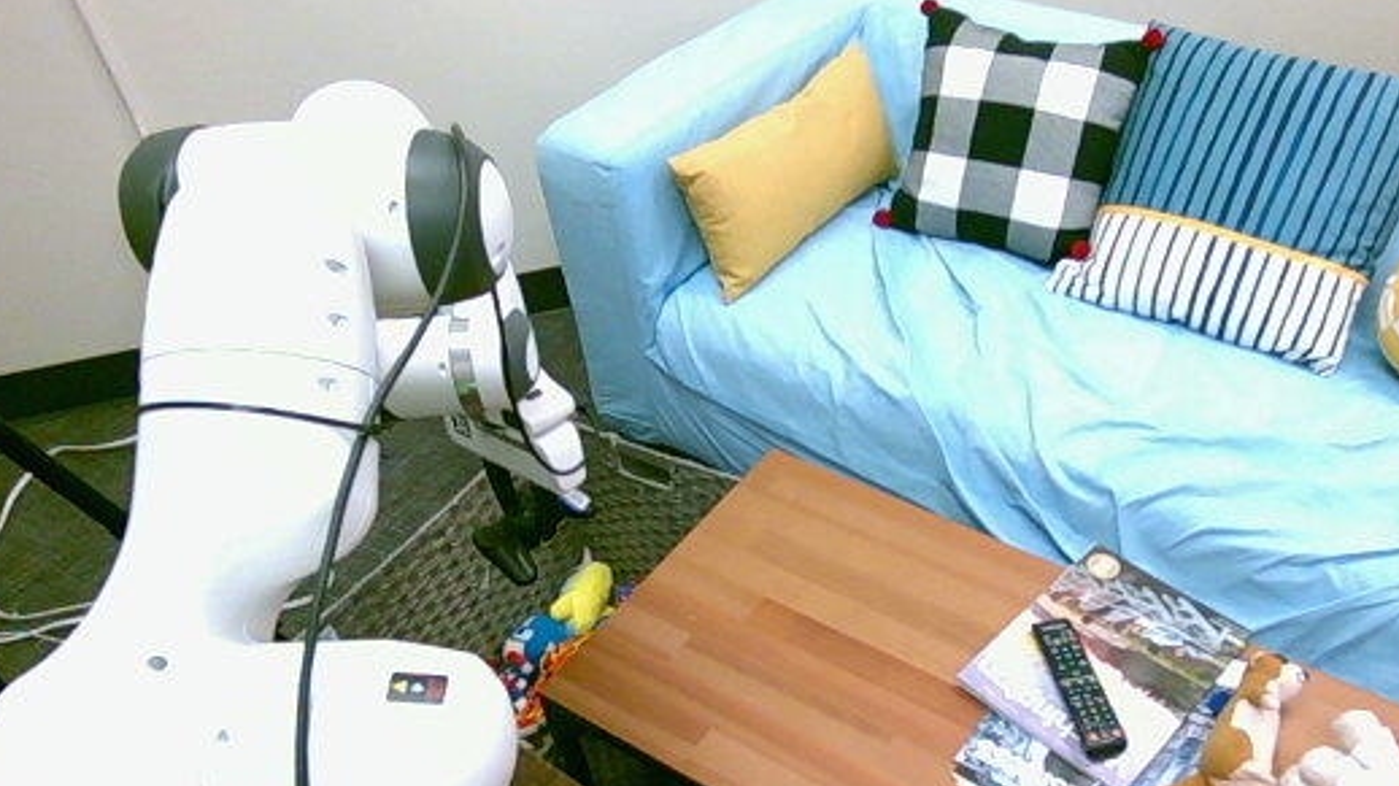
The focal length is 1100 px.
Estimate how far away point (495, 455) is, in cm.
125.1
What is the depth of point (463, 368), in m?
1.041
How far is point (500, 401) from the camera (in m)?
1.068
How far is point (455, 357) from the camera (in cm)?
104.0
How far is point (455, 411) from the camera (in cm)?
106.5
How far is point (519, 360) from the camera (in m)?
1.055
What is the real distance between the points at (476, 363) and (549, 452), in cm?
15.5
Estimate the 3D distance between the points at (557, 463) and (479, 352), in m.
0.175
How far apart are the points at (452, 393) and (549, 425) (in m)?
0.137
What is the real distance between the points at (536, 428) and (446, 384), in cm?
12.9
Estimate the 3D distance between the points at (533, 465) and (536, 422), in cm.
7.5
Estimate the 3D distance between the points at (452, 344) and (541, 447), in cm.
16.2
